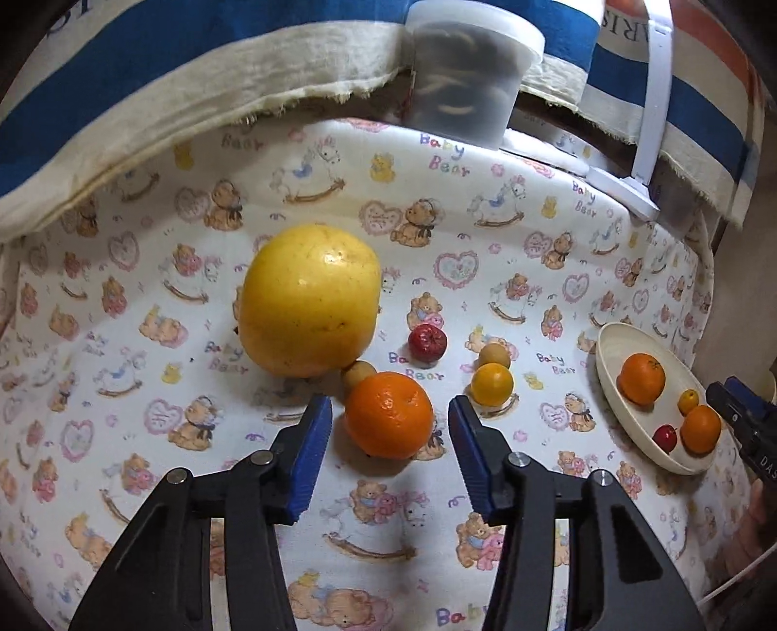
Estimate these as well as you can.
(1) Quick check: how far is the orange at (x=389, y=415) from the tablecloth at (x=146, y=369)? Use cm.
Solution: 17.1
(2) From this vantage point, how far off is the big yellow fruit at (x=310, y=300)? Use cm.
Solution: 13.1
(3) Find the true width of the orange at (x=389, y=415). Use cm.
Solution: 4.4
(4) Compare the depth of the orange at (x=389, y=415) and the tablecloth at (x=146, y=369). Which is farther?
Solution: tablecloth
